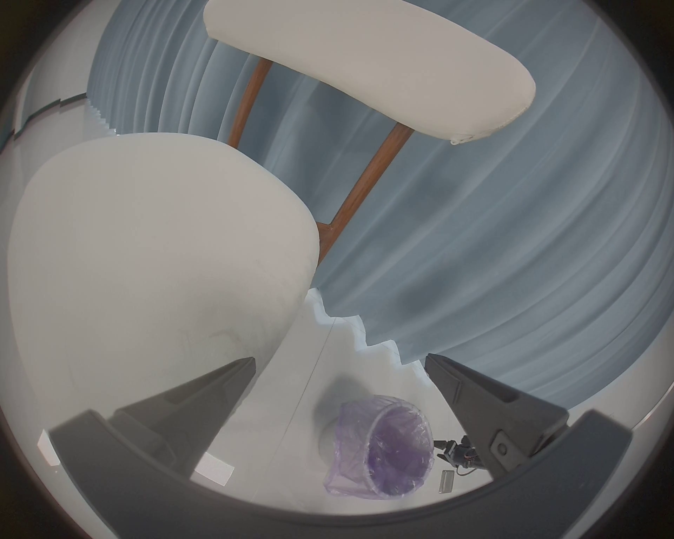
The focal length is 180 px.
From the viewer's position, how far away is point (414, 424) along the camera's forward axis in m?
0.345

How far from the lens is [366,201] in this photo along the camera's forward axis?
1.467ft

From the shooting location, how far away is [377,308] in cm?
71.7

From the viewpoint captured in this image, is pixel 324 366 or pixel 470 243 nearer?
pixel 470 243

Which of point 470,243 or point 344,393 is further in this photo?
point 344,393

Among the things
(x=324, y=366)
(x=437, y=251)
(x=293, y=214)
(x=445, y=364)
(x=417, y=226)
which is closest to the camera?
(x=445, y=364)

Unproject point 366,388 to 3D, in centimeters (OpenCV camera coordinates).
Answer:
(11.2, 44.9, 61.2)

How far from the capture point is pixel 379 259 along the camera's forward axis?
1.709ft

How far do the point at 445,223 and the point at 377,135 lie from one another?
0.266 meters

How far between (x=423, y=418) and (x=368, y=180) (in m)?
0.562

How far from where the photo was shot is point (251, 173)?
0.243m

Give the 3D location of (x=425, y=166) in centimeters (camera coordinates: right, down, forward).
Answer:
(21.3, -25.0, 37.3)

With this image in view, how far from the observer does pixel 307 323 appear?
26.59 inches

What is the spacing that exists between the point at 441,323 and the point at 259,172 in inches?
28.76

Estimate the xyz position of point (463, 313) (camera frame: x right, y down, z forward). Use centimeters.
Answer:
(44.7, 15.3, 55.8)

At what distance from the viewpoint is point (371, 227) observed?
519 millimetres

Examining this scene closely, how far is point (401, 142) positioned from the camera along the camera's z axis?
21.9 centimetres

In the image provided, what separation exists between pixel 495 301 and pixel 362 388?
1.834 feet

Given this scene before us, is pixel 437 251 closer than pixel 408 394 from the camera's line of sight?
Yes

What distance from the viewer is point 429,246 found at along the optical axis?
1.557ft

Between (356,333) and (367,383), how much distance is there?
8.32 inches

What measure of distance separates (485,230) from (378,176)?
0.358 m

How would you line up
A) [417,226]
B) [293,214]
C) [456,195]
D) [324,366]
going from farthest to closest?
[324,366], [417,226], [456,195], [293,214]
